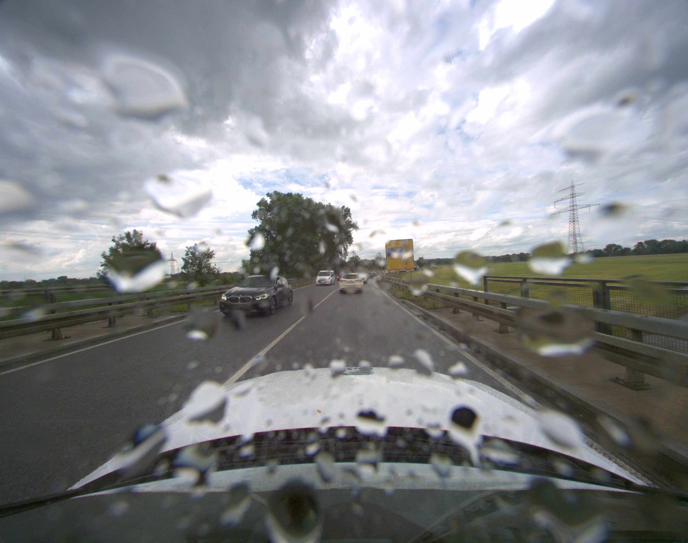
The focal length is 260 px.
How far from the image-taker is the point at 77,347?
5430 millimetres

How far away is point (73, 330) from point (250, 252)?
70.8 m

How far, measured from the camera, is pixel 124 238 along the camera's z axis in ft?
104

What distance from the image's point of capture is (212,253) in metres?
46.4

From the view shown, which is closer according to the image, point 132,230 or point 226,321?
point 226,321

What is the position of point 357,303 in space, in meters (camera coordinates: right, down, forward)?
(0.44, 1.59, 12.30)

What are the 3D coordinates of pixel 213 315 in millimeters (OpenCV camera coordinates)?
(-5011, 1650, 9494)

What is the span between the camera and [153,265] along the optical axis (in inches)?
1282

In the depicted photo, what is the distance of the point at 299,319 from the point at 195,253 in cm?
4440

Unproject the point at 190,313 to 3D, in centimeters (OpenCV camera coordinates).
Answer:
(-584, 160, 953)

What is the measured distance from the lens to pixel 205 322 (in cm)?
795

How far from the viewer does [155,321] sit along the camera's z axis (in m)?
8.00

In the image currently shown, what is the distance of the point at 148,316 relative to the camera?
8.59 metres

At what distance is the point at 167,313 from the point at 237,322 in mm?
2865

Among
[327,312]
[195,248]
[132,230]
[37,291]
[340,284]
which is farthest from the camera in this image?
[195,248]

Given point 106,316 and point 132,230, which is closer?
point 106,316

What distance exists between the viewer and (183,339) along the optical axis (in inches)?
238

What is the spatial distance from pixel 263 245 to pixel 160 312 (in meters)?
69.3

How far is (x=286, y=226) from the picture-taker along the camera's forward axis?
3138 inches

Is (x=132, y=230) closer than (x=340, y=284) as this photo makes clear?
No

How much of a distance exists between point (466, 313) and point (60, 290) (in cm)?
1146

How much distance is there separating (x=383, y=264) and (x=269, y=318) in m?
31.3

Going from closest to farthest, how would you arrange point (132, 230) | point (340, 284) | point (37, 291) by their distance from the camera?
1. point (37, 291)
2. point (340, 284)
3. point (132, 230)
